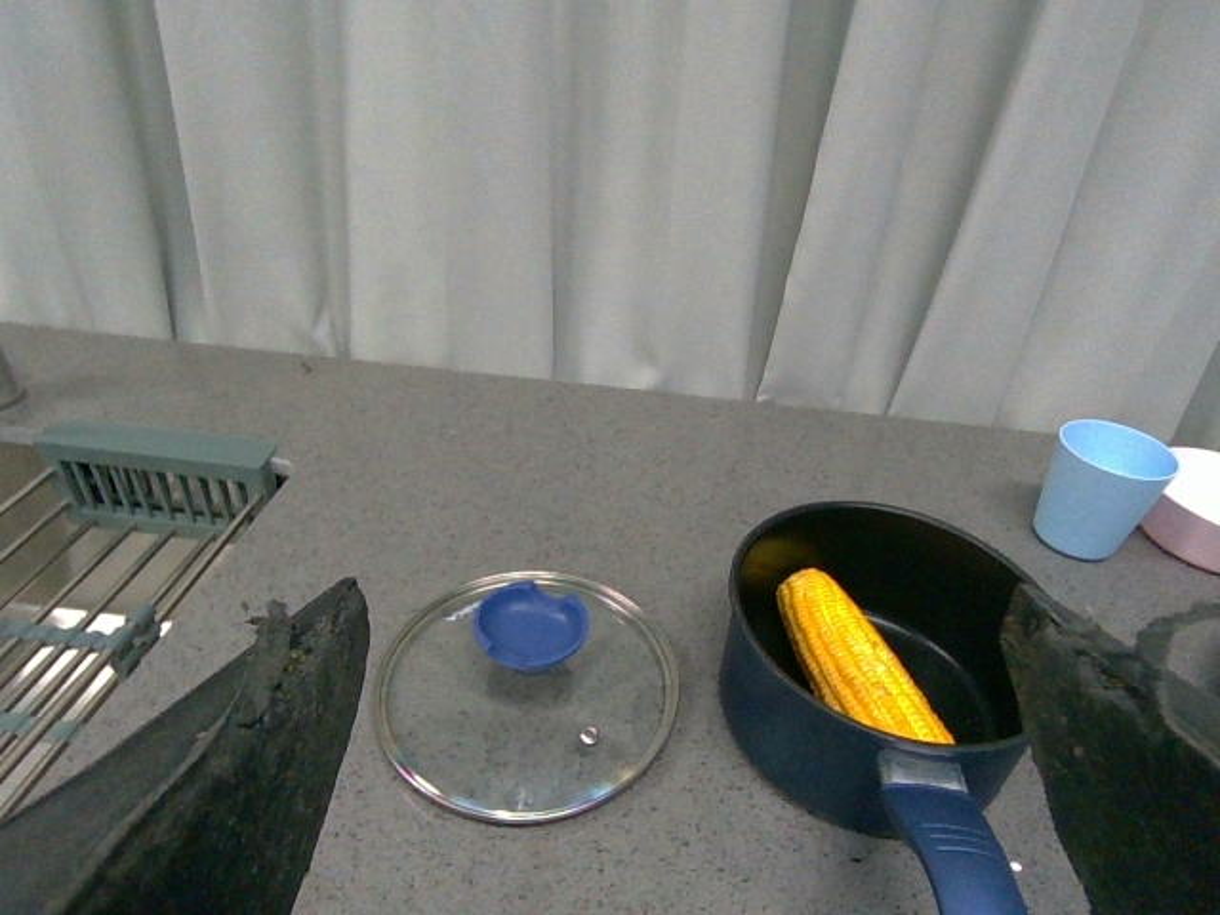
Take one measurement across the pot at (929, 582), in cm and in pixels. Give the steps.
Actual size ≈ 17.9 cm
Edge pixels: (872, 833), (874, 503)
Apparent size = √((874 − 872)² + (833 − 503)²) = 330 px
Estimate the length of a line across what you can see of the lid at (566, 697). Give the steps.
Actual size ≈ 16.5 cm
Edge pixels: (376, 697), (677, 697)
Apparent size = 677 − 376 = 301 px
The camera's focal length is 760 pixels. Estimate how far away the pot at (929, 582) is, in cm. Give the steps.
Depth = focal length × actual size / apparent size = 760 × 17.9 / 330 = 41.2 cm
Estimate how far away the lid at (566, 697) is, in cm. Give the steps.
Depth = focal length × actual size / apparent size = 760 × 16.5 / 301 = 41.7 cm
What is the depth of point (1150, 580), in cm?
54.9
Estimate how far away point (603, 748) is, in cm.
39.8
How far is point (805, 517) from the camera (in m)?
0.44
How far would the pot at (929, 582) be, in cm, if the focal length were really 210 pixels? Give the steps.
Depth = focal length × actual size / apparent size = 210 × 17.9 / 330 = 11.4 cm
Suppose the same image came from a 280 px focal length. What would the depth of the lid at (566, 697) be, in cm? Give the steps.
Depth = focal length × actual size / apparent size = 280 × 16.5 / 301 = 15.3 cm
